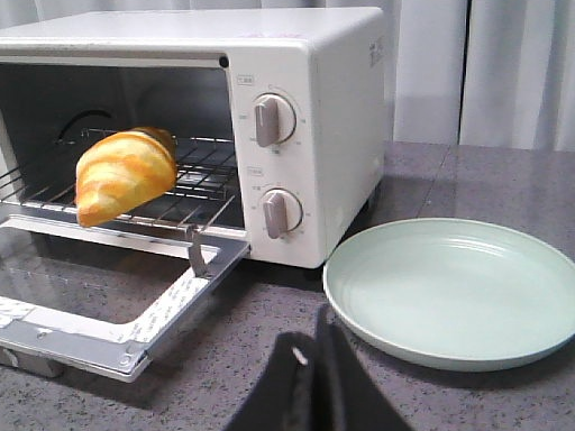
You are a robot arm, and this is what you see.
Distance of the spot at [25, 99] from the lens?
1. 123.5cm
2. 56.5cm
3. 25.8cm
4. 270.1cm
2

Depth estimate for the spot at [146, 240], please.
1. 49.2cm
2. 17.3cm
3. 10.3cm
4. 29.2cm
1

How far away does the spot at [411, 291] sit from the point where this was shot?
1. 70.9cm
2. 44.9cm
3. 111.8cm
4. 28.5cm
2

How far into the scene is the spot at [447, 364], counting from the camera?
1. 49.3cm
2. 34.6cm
2

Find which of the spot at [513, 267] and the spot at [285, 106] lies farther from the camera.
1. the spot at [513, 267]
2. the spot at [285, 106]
1

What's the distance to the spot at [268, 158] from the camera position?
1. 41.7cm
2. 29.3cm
1

